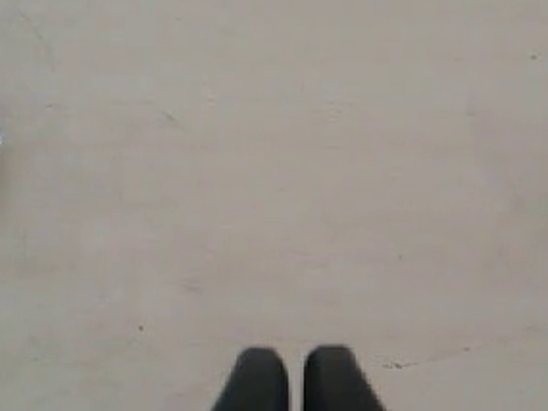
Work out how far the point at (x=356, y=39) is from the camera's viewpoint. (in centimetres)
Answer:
56.4 centimeters.
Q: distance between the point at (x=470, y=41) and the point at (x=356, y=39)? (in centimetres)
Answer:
6.8 centimeters.
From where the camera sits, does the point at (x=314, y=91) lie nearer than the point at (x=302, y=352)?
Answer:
No.
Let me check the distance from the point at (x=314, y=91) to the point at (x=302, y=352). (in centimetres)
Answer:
19.5 centimeters.
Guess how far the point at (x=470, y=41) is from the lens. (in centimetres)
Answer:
56.1 centimeters.
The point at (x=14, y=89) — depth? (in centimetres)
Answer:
51.8 centimeters.
